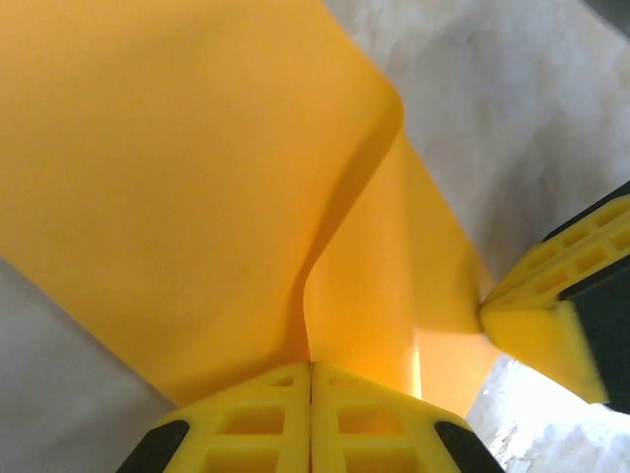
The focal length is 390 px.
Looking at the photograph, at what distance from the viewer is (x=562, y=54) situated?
0.558 feet

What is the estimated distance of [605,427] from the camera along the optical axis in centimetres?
18.5

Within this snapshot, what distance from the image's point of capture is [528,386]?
0.153 m

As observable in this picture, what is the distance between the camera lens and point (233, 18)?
9.4 centimetres

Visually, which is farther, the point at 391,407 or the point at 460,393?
the point at 460,393

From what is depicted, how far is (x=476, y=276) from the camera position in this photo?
0.138 meters

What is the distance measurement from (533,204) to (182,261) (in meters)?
0.140

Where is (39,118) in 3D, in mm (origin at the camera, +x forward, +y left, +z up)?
(74, 52, 24)

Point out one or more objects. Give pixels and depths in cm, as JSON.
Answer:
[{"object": "paper", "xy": [178, 177], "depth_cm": 8.7}]

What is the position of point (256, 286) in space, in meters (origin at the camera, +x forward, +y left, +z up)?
(0.096, 0.013, -0.011)

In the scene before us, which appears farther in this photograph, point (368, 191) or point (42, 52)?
point (368, 191)

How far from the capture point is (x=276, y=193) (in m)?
0.100

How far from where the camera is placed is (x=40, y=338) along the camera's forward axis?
0.074 m

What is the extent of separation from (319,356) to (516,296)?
0.226ft

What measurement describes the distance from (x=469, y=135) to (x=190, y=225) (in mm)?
103

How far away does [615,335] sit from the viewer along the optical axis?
0.097 m

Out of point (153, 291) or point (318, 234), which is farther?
point (318, 234)

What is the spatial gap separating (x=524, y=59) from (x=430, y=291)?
107 mm
